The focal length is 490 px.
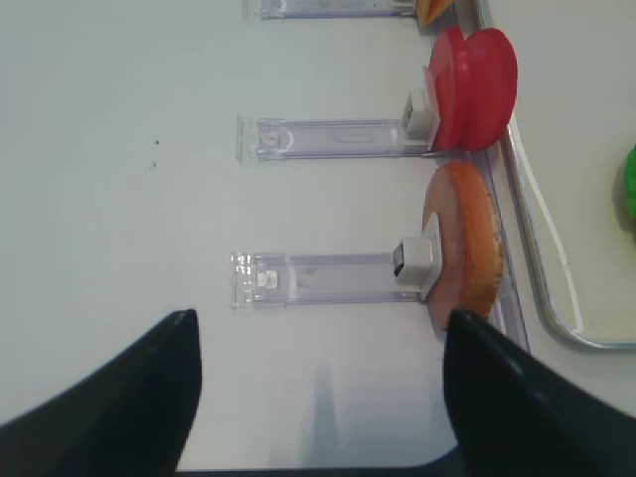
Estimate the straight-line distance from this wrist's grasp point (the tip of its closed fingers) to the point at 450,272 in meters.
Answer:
0.15

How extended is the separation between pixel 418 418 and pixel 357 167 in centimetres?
17.6

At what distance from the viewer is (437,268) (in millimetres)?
273

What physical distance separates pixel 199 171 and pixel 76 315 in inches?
4.98

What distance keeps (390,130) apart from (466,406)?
0.964ft

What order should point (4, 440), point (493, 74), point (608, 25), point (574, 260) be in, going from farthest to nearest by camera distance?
point (608, 25) > point (574, 260) > point (493, 74) > point (4, 440)

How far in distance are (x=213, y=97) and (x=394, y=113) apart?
0.14 m

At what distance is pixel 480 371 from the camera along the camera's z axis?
0.321 ft

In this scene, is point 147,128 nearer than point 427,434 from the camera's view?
No

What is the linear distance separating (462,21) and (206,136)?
0.804ft

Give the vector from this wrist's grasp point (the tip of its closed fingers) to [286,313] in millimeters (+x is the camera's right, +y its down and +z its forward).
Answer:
(-22, 34, 192)

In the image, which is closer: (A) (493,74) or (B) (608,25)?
(A) (493,74)

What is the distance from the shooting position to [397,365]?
0.982 ft

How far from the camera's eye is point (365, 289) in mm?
321

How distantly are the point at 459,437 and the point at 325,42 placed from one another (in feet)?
1.22

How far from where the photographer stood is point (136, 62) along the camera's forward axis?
1.346 ft

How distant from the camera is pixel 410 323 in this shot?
311 millimetres

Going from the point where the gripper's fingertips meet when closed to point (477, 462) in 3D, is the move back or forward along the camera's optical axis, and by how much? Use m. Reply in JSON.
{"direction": "back", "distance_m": 0.020}

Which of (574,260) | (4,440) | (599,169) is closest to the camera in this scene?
(4,440)

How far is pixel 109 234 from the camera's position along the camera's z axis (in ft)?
1.11

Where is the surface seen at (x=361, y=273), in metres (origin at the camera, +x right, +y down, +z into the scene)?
(0.028, 0.038, 0.325)

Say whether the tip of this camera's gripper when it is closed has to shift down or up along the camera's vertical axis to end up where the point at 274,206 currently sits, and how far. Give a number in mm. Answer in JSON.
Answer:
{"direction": "up", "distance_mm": 35}

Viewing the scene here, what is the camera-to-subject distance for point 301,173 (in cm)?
36.1

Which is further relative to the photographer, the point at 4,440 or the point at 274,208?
the point at 274,208

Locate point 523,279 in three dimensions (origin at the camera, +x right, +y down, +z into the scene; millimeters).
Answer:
(135, 42, 323)

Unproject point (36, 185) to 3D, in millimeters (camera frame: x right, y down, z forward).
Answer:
(-204, -23, 354)

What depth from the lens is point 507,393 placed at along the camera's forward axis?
0.285ft
